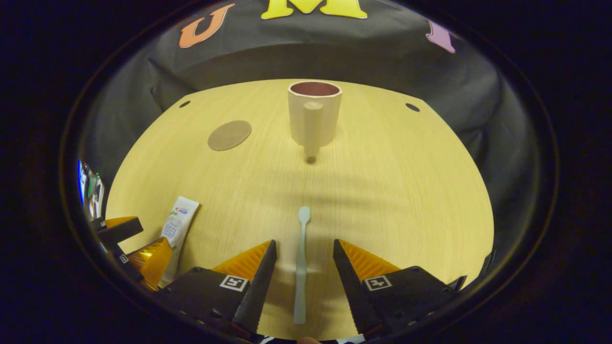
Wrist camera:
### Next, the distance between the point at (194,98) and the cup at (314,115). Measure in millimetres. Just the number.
638

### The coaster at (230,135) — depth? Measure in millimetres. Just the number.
278

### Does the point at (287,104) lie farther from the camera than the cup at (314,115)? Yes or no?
yes

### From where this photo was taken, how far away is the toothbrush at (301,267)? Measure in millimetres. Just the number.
153

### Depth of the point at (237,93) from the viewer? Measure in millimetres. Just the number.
406

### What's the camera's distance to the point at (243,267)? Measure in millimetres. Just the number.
94

